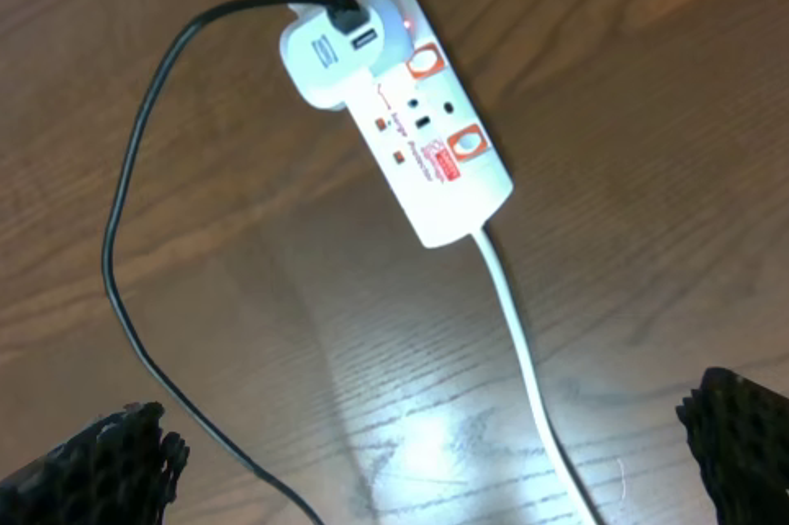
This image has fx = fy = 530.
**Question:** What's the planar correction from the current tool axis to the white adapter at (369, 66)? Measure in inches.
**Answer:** It's 0.8 in left and 1.5 in up.

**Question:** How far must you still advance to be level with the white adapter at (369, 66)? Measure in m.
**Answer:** 0.225 m in the pointing direction.

